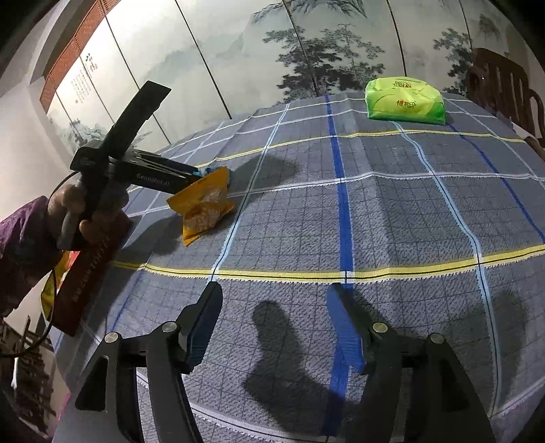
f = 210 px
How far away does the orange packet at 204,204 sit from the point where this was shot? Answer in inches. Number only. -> 8.1
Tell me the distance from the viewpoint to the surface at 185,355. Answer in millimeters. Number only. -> 63
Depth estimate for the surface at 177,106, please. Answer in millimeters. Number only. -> 1007
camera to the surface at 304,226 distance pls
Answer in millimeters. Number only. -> 175
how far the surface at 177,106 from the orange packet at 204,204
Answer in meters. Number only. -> 1.191
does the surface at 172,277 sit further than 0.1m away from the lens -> Yes
